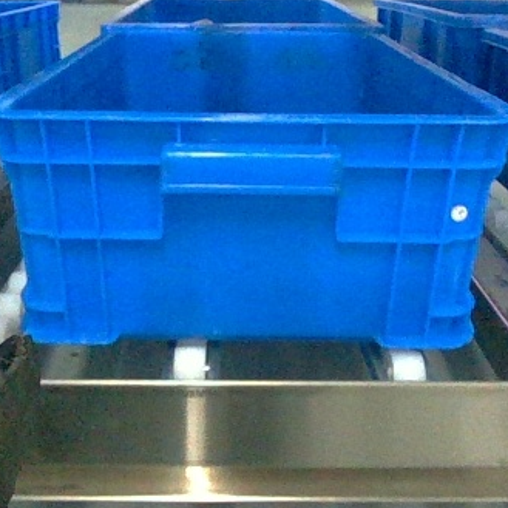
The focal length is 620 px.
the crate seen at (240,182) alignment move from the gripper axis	0.01 m to the left; 0.09 m down
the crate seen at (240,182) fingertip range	0.26 m
